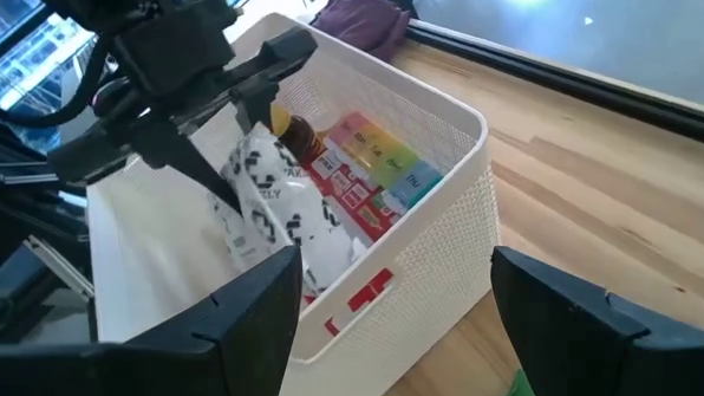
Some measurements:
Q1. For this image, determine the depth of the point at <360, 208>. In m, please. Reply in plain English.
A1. The distance between the lens and the point at <360, 208> is 0.409m.

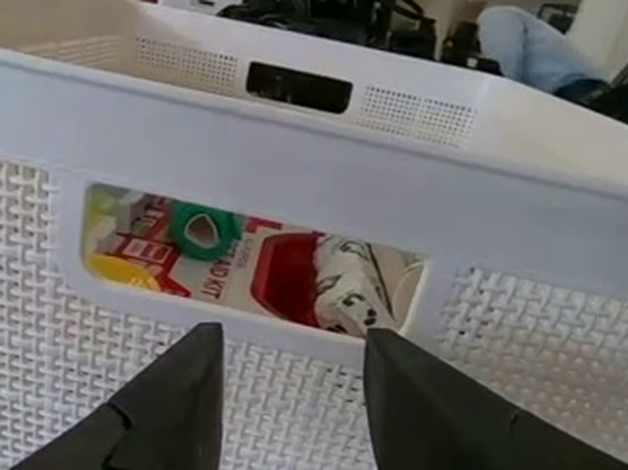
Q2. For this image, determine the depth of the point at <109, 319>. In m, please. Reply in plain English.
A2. The distance between the lens and the point at <109, 319> is 0.137m.

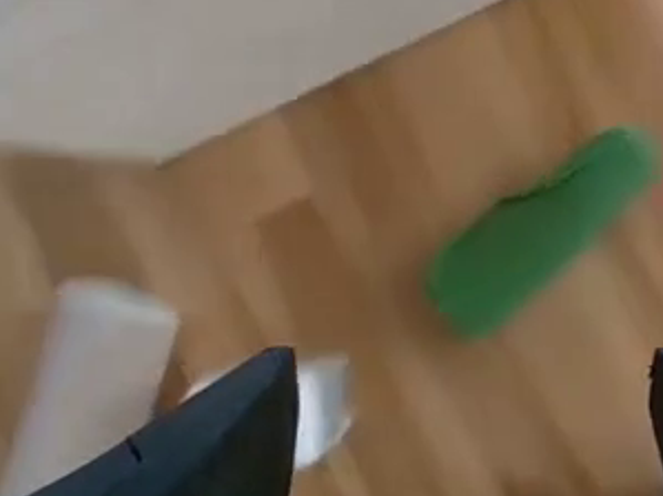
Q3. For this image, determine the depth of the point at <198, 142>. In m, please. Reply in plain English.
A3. The distance between the lens and the point at <198, 142> is 0.328m.

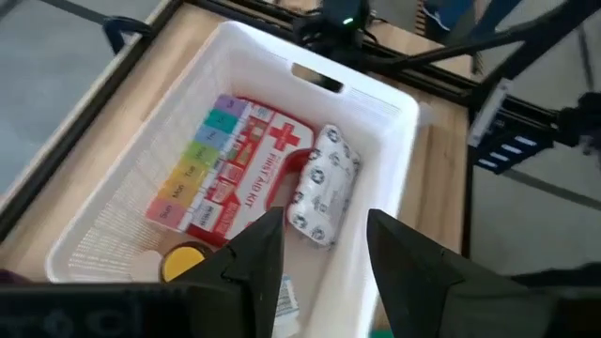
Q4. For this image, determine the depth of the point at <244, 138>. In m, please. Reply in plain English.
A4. The distance between the lens and the point at <244, 138> is 0.496m.

